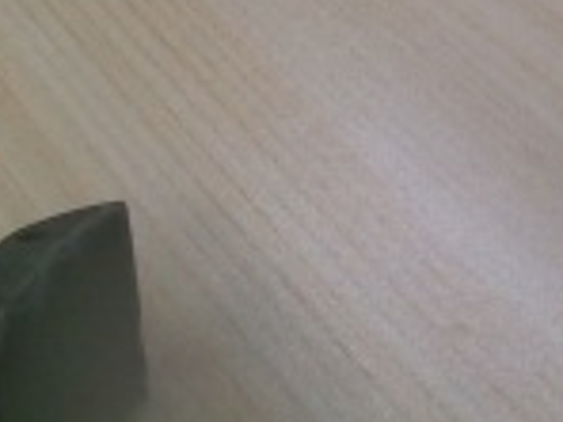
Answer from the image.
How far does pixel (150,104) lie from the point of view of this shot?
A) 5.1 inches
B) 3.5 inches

A

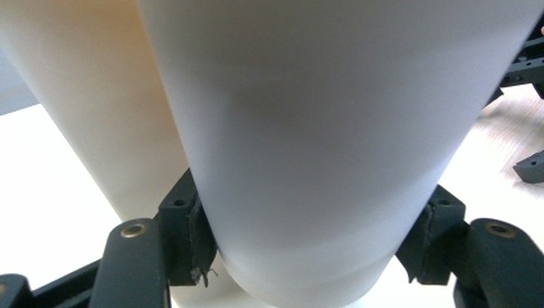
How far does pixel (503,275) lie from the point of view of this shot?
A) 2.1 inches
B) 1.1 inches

A

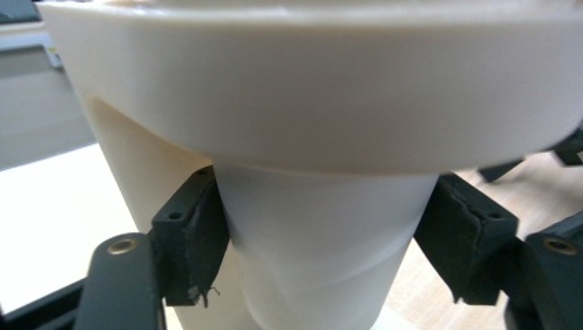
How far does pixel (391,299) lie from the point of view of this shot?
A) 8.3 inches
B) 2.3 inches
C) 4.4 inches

A

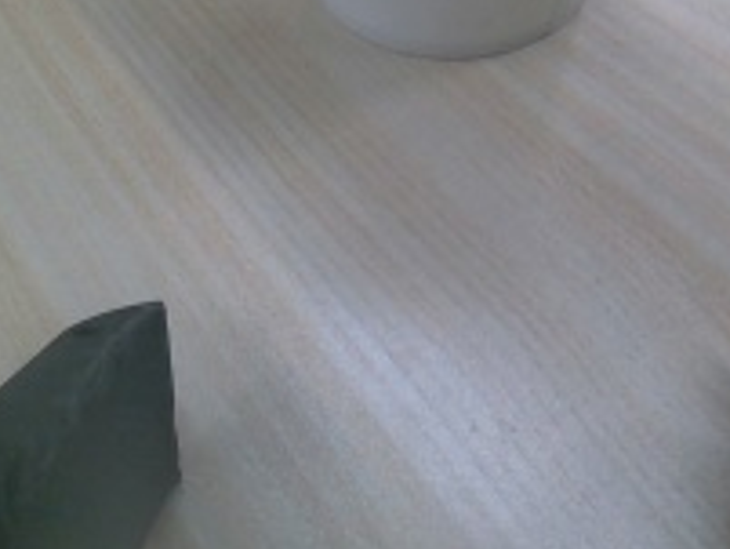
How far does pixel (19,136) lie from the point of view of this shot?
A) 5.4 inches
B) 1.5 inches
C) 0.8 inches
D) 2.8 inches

A

